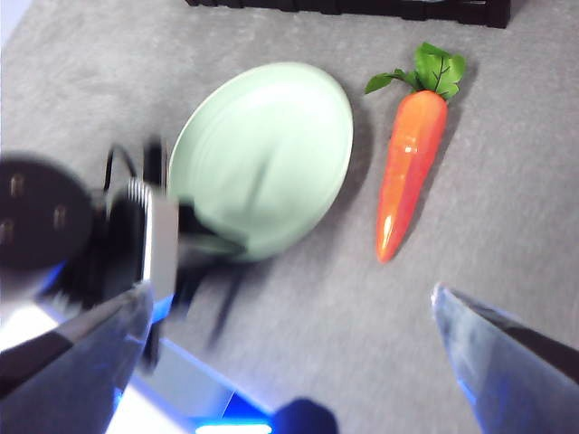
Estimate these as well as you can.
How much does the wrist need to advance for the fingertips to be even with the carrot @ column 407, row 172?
19.8 centimetres
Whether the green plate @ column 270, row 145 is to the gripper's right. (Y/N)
N
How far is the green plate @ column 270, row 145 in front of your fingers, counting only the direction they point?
29.8 centimetres
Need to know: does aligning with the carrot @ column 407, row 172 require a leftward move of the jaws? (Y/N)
N
